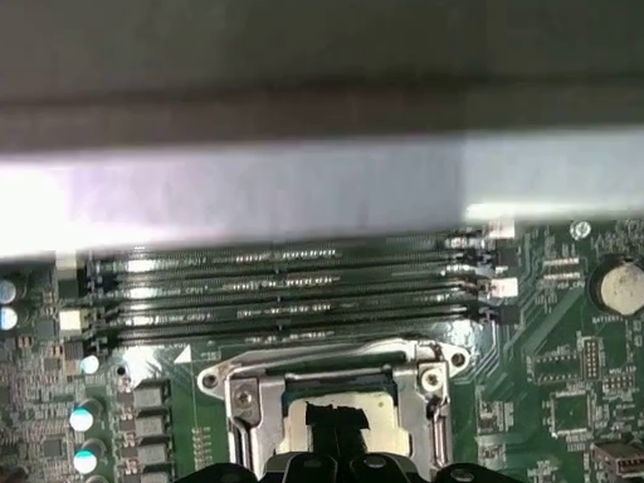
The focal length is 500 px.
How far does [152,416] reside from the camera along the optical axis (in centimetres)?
17.7

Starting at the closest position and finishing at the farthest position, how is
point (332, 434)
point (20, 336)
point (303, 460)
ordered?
point (303, 460) < point (332, 434) < point (20, 336)

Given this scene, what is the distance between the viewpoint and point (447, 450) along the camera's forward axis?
0.190 metres

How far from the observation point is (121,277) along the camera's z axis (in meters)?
0.176

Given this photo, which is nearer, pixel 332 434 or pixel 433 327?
pixel 332 434

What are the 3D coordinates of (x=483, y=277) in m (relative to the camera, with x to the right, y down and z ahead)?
(0.059, 0.013, 0.185)

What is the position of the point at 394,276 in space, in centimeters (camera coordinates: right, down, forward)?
(2.7, 1.3, 18.9)

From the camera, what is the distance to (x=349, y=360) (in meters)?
0.187

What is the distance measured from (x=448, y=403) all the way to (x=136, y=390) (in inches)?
4.53

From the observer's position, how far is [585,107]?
38mm

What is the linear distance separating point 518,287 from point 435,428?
63 millimetres

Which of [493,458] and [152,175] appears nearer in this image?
[152,175]

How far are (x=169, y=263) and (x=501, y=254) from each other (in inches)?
4.68

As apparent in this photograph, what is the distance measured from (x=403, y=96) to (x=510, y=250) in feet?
0.509

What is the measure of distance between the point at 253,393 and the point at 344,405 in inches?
1.31

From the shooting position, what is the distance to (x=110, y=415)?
18.1 centimetres

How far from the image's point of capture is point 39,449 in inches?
7.03

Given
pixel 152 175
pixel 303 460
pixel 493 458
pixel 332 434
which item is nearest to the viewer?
pixel 152 175

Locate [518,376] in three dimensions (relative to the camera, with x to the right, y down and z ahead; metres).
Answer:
(0.077, 0.053, 0.199)

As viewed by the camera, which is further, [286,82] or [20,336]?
[20,336]

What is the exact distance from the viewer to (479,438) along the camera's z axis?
19.7 cm

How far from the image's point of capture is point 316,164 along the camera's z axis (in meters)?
0.036

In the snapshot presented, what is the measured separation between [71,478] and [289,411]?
0.279 ft
